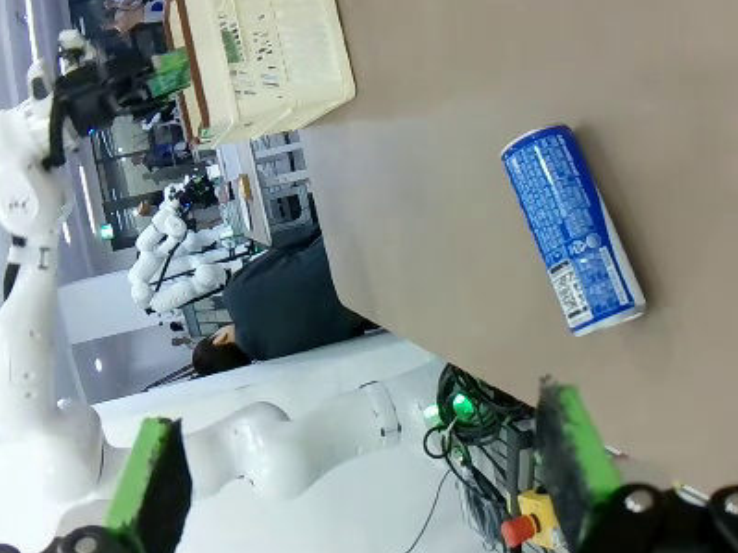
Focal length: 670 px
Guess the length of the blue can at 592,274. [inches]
About 5.2 inches.
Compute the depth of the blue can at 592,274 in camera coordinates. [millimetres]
About 392 millimetres.
